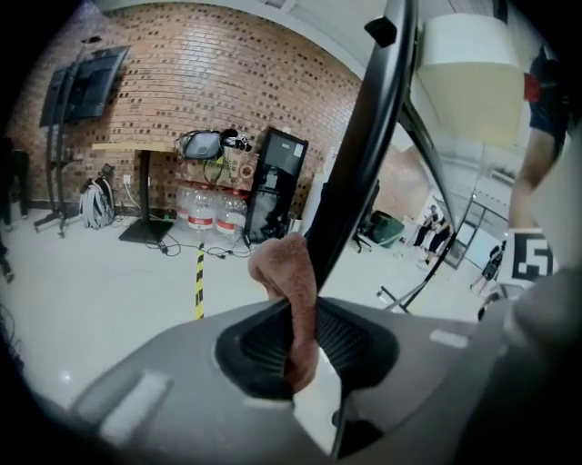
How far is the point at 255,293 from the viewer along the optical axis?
29.05 inches

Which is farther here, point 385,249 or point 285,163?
point 385,249

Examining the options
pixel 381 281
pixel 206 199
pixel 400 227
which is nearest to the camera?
pixel 206 199

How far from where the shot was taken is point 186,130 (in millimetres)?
820

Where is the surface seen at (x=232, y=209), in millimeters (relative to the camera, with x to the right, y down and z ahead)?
(-498, -177, 972)

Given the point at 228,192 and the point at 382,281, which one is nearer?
the point at 228,192

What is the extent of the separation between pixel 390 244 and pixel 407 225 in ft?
5.257

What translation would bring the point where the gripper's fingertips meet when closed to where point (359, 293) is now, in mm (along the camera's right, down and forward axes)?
(488, 445, 904)

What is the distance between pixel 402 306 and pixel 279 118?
2.026m

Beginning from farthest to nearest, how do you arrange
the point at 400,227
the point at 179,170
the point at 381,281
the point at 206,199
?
1. the point at 400,227
2. the point at 381,281
3. the point at 206,199
4. the point at 179,170

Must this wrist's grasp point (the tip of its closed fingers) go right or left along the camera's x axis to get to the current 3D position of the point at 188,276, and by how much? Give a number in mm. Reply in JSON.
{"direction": "left", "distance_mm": 646}

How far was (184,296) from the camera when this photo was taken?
54.6 cm

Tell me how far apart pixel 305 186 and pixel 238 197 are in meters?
0.877

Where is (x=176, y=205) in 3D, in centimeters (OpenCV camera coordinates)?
(-104.3, -23.3, 94.6)

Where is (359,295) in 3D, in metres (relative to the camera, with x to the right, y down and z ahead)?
(0.488, 0.504, 0.993)

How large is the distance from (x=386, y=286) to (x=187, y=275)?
5.434 feet

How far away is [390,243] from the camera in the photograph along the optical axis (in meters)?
2.319

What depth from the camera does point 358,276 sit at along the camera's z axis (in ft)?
4.102

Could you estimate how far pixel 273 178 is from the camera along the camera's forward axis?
1.023 metres

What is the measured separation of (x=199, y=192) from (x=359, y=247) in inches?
76.41

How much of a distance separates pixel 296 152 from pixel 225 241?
922 millimetres

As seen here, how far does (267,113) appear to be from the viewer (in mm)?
1052

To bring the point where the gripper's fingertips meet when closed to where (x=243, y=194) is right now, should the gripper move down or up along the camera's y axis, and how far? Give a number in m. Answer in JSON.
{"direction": "up", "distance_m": 0.343}

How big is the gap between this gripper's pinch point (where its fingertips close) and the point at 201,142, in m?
1.044

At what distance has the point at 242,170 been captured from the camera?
901mm

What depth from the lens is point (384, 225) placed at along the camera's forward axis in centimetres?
221.5

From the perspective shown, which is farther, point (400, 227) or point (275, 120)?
point (400, 227)
